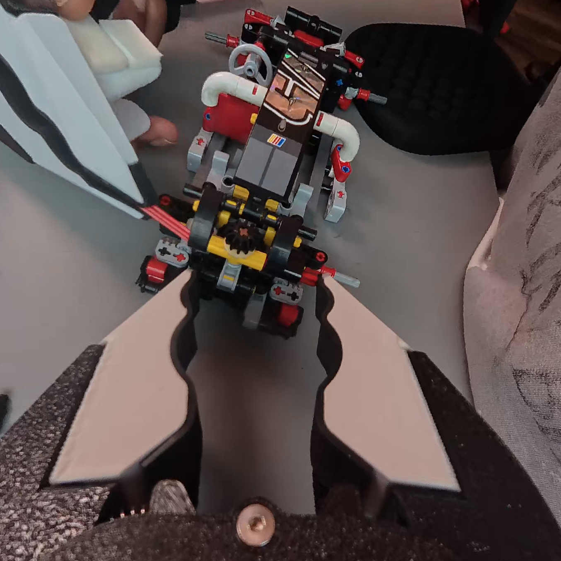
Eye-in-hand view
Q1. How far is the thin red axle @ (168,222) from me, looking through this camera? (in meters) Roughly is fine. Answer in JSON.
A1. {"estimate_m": 0.14}

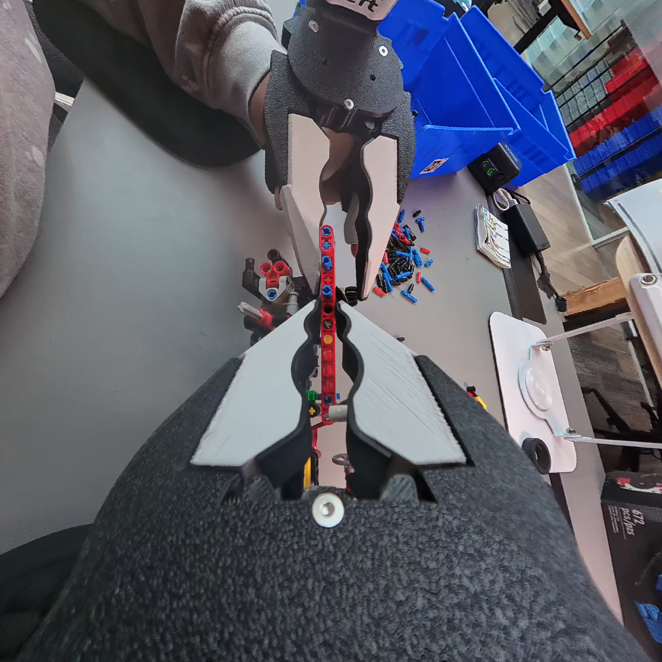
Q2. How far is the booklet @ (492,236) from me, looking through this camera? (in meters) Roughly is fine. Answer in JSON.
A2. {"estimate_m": 0.48}

